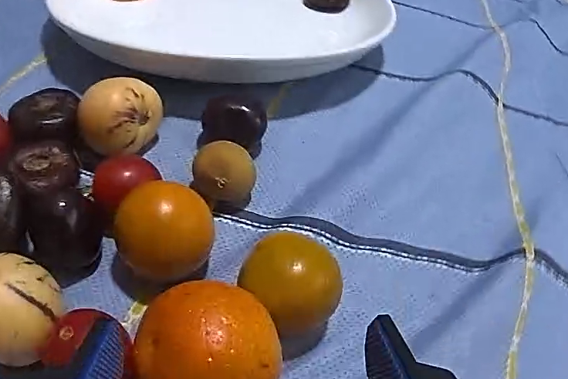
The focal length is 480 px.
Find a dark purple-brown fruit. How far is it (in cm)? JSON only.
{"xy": [43, 114], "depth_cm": 22.1}
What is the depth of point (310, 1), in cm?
36.5
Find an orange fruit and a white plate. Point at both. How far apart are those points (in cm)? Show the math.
Orange fruit: pixel (206, 340), depth ≈ 12.4 cm
White plate: pixel (228, 13), depth ≈ 34.9 cm
Difference across the image ≈ 18.5 cm
Depth difference = 34.9 - 12.4 = 22.5 cm
Distance = √(difference across the image² + depth difference²) = √(18.5² + 22.5²) = 29.1 cm
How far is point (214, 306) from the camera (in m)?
0.130
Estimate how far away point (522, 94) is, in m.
0.325
